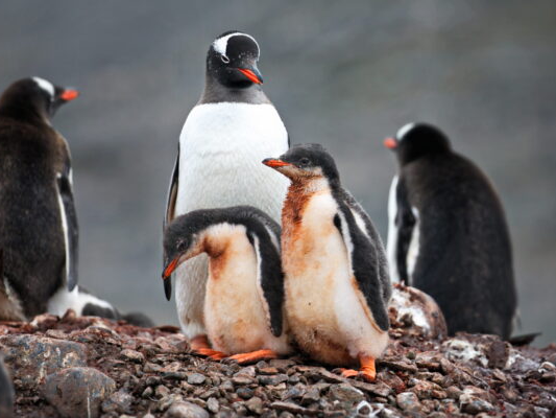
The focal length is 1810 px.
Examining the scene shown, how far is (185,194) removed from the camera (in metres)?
8.92

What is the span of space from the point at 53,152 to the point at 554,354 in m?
4.96

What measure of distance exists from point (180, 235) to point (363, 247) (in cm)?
85

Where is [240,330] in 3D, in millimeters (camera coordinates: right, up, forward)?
(-154, -498, 7425)

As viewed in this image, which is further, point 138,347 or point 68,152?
point 68,152

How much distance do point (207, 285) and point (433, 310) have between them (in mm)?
2933

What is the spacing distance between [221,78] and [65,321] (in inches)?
96.1

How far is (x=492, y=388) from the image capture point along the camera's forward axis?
26.0 ft

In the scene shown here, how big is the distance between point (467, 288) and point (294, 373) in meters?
6.84

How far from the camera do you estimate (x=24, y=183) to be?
41.6 feet

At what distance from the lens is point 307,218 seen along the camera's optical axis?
7.06 metres

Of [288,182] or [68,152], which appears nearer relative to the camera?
[288,182]

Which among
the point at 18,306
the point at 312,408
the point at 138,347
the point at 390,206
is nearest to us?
the point at 312,408

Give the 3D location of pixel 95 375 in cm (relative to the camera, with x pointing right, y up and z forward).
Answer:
(-68, -62, 675)

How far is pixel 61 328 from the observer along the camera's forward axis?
34.9 feet

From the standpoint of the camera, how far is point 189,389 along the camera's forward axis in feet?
22.4

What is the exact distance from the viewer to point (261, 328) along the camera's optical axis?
24.2 ft

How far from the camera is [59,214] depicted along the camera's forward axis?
42.8ft

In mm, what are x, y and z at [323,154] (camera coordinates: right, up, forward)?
(182, 217, 7185)

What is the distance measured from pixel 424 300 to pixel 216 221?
126 inches

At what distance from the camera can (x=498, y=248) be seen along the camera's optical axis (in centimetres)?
1421

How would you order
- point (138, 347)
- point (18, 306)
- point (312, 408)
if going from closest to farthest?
point (312, 408) < point (138, 347) < point (18, 306)
